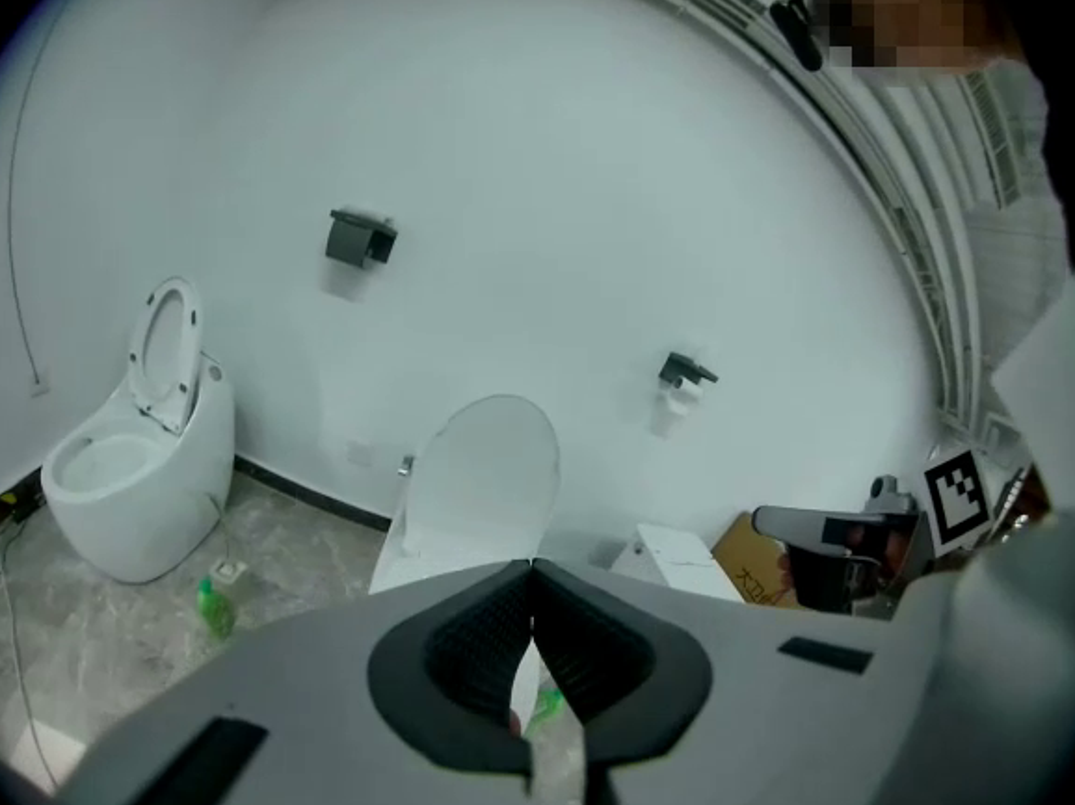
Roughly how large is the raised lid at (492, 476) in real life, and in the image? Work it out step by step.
True size: about 34.2 cm
Endpoints: (414, 472), (559, 480)
Apparent size = sqrt((559 - 414)^2 + (480 - 472)^2) = 145 px
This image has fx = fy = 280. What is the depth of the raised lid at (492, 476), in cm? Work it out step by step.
Depth = focal length * true size / apparent size = 280 * 34.2 / 145 = 66.0 cm
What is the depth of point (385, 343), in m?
0.809
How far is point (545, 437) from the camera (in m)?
0.654
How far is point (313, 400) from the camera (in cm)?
85.1
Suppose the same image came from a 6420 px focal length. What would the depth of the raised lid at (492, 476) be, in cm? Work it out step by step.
Depth = focal length * true size / apparent size = 6420 * 34.2 / 145 = 1514.2 cm
